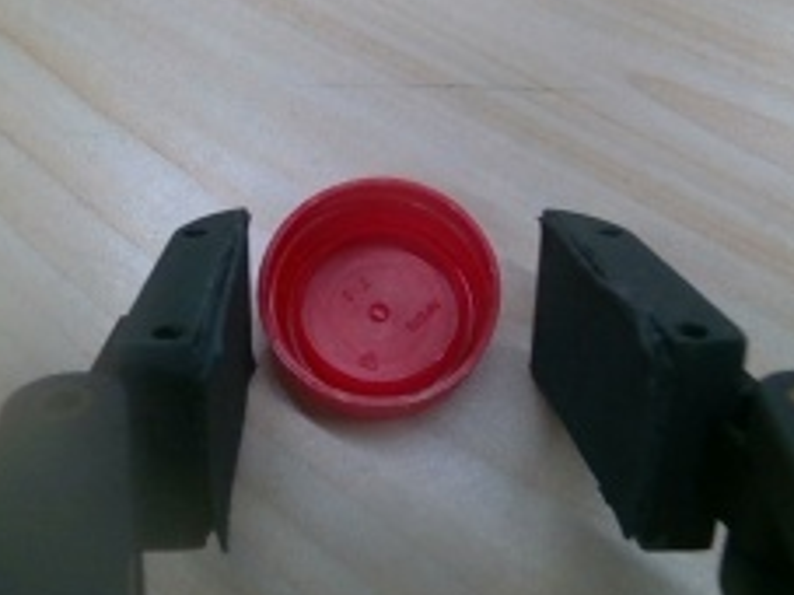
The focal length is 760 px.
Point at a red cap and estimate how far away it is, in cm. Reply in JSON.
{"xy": [376, 292], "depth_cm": 9.7}
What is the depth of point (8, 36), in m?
0.144
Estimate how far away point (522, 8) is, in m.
0.138
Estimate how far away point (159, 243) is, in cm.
12.3
